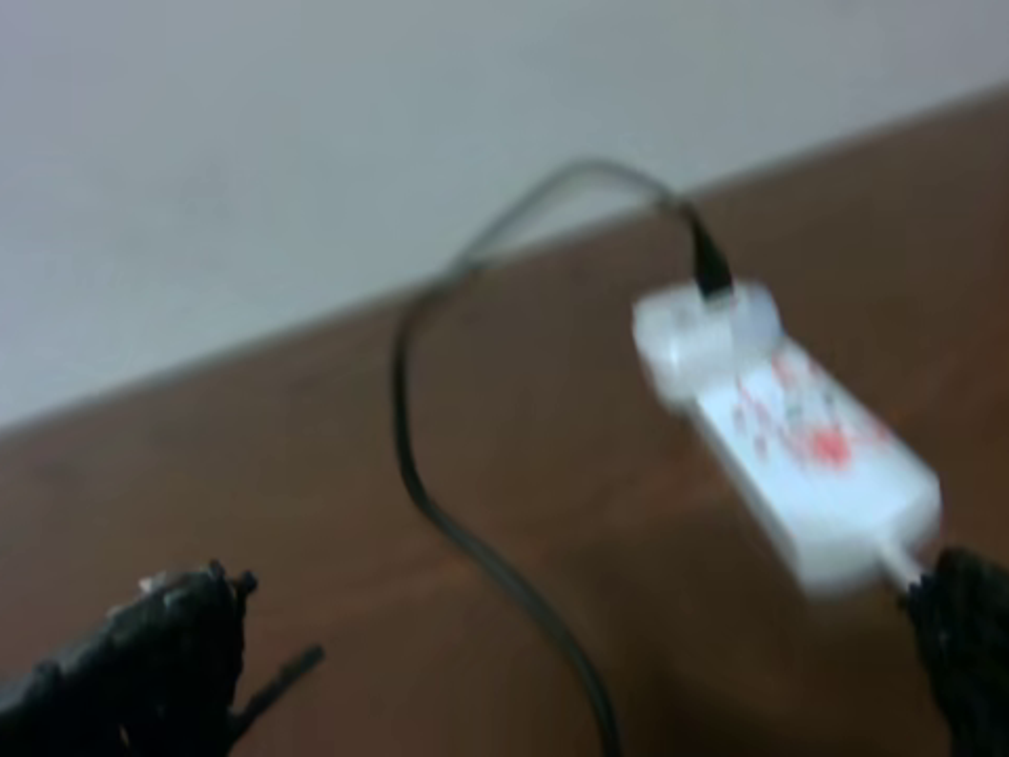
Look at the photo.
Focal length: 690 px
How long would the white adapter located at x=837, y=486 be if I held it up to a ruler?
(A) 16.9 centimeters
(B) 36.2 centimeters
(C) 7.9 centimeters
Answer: A
